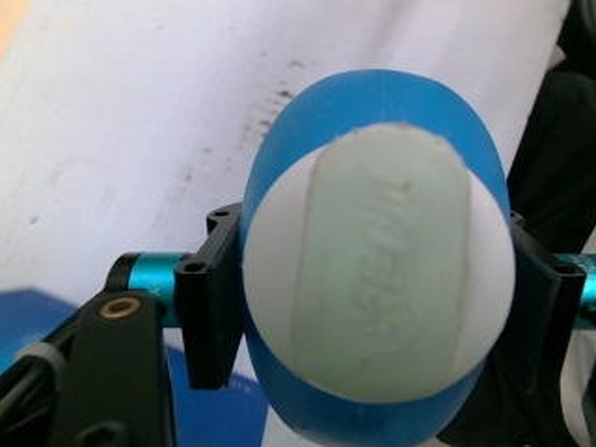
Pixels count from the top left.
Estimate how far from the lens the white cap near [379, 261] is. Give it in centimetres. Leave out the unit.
6.2
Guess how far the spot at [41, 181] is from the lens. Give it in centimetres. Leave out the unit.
39.9
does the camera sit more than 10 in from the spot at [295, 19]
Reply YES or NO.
YES
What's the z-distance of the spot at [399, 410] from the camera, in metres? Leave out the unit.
0.080
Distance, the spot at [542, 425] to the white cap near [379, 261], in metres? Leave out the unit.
0.444
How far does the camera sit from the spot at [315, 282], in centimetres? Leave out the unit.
6.5
